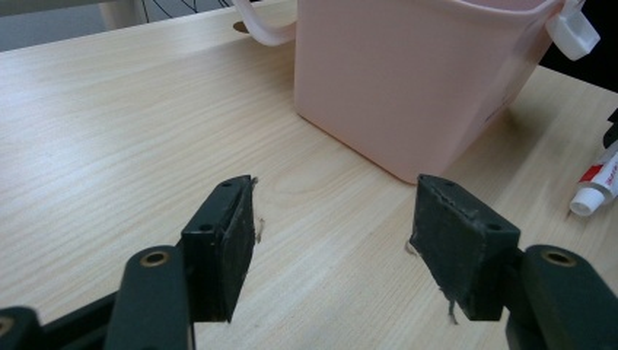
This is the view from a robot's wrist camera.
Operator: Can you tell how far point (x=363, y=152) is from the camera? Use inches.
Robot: 10.1 inches.
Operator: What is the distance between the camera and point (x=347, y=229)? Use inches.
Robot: 8.3 inches.
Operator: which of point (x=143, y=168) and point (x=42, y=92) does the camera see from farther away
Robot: Point (x=42, y=92).
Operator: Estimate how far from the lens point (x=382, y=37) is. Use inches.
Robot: 7.7 inches.
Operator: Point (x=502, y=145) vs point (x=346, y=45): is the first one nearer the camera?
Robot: No.
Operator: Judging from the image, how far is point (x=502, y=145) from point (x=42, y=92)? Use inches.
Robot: 16.9 inches.
